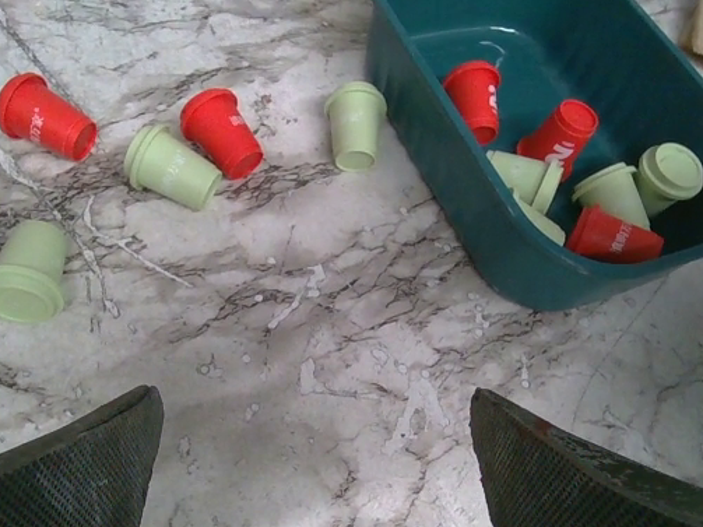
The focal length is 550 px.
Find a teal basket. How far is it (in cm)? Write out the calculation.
Position in the image: (594, 51)
Edge pixels: (433, 193), (677, 50)
Size in the image = √((677 − 433)² + (193 − 50)²) = 283 px
True size ≈ 16.6 cm
Distance from the camera = focal length × true size / size in the image = 550 × 16.6 / 283 = 32.3 cm
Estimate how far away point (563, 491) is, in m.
0.090
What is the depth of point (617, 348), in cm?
30.3
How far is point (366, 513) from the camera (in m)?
0.247
